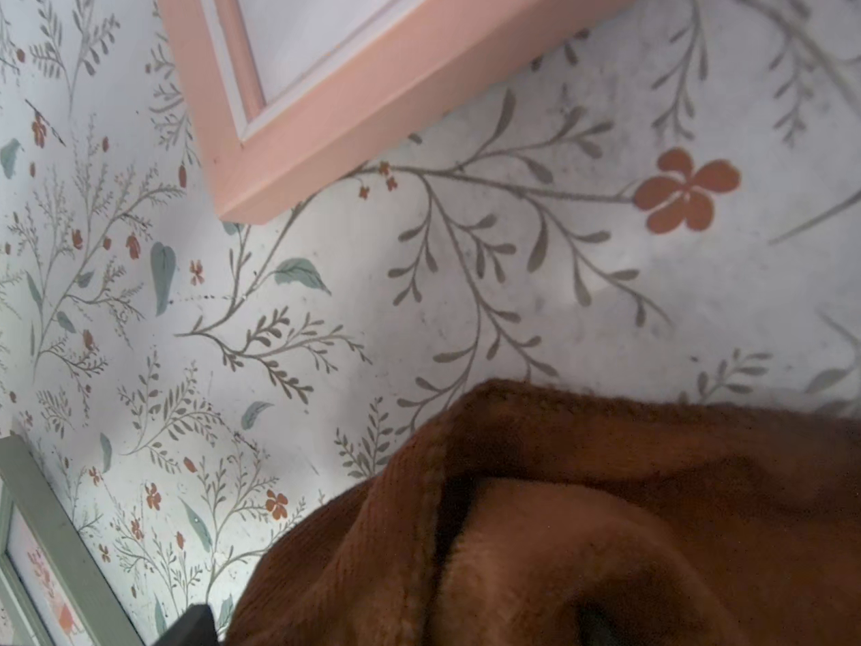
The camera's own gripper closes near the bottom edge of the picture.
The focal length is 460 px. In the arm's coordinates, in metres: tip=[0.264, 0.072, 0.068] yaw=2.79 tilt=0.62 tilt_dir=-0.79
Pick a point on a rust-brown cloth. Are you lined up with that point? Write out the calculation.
Rust-brown cloth: pixel (810, 558)
Where the gripper would land if it went straight down: (394, 636)
Gap right in the image ~ 0.070 m
Gap up in the image ~ 0.014 m
Image right, in the arm's axes = (cos(yaw), sin(yaw)) = (cos(2.79), sin(2.79)) = (-0.939, 0.344)
Image up, in the arm's axes = (-sin(yaw), cos(yaw)) = (-0.344, -0.939)
Move = gap right * image right + gap up * image up = 0.070 * (-0.939, 0.344) + 0.014 * (-0.344, -0.939) = (-0.071, 0.011) m
New position = tip + move = (0.264, 0.072) + (-0.071, 0.011) = (0.193, 0.083) m
Length of the move = sqrt((-0.071)**2 + 0.011**2) = 0.072 m
Lined up (within 0.02 m)? 0.072 >= 0.02, so no
